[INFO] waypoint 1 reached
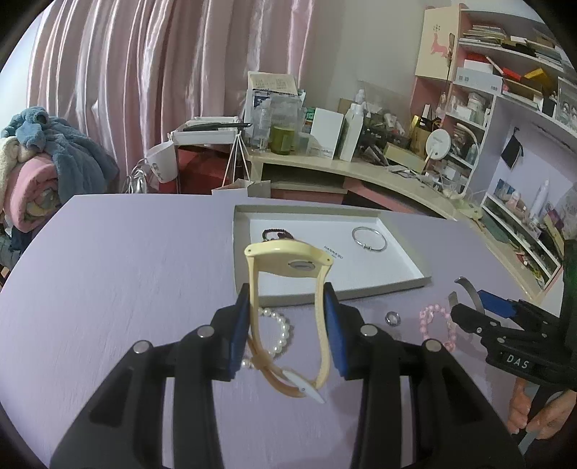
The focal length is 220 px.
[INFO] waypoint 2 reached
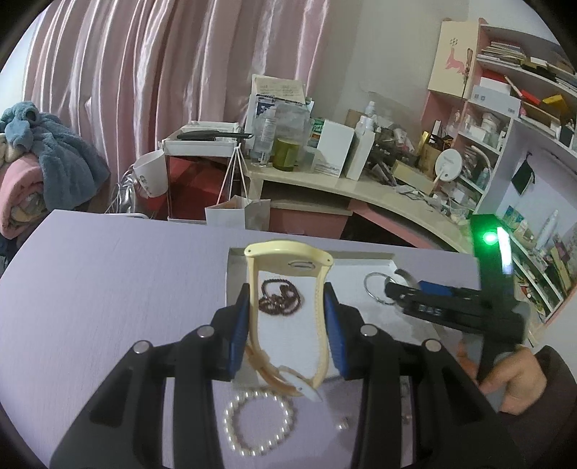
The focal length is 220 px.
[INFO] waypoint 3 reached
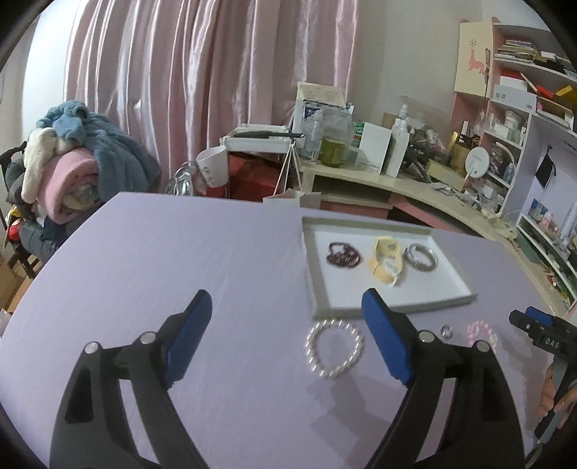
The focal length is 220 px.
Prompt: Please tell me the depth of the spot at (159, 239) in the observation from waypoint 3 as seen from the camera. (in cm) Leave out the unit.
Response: 32.7

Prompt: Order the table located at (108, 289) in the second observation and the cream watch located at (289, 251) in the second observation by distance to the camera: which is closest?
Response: cream watch

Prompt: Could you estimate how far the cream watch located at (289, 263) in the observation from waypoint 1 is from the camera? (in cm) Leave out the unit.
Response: 12.6

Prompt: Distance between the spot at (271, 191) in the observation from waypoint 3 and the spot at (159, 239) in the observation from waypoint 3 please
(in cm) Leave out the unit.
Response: 45.3

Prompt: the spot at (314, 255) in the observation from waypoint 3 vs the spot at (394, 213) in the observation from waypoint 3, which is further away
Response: spot at (394, 213) in the observation from waypoint 3

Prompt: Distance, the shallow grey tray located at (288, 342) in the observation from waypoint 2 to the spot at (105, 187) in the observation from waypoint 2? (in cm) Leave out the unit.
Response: 112.5

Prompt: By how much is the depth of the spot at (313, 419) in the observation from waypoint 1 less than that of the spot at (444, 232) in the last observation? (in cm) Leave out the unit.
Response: 32.1

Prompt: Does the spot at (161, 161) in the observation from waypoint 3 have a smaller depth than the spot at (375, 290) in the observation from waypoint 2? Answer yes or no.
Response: No.

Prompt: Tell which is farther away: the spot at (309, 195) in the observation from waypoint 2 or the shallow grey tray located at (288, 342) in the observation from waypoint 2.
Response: spot at (309, 195) in the observation from waypoint 2

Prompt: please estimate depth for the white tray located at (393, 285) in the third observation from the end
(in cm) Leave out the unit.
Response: 28.0

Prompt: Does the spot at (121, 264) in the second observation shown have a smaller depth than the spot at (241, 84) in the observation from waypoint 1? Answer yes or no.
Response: Yes.

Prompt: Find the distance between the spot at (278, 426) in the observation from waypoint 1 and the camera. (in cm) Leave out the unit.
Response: 14.5

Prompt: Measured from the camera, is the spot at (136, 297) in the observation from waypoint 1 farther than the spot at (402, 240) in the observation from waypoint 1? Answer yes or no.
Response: No.

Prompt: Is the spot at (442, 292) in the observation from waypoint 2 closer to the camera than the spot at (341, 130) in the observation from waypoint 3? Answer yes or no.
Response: Yes.

